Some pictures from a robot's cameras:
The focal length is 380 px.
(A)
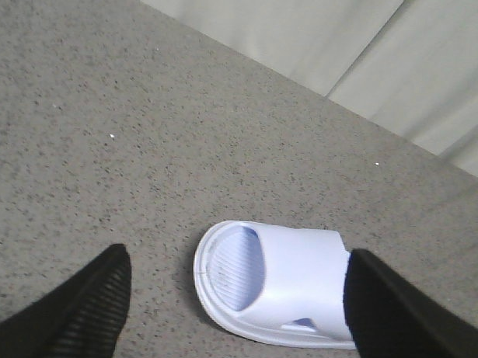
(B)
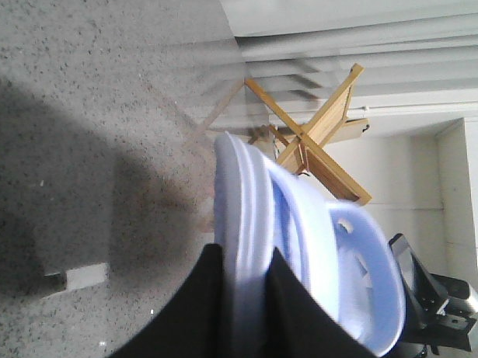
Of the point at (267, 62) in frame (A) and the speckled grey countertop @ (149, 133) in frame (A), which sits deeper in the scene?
The point at (267, 62) in frame (A) is farther.
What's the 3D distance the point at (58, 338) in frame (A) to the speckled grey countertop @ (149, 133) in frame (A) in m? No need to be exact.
0.31 m or so.
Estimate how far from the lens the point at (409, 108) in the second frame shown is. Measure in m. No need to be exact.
1.35 m from the camera.
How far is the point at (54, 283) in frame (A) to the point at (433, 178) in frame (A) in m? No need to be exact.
Somewhere around 0.58 m.
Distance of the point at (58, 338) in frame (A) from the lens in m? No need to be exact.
That's 0.07 m.
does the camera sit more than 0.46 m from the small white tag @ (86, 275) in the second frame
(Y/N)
N
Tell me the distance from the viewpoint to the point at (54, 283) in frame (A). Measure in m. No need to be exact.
0.25 m, roughly.
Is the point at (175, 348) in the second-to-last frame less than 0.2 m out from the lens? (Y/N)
N
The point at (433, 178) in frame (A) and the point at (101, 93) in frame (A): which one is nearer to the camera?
That would be the point at (101, 93) in frame (A).
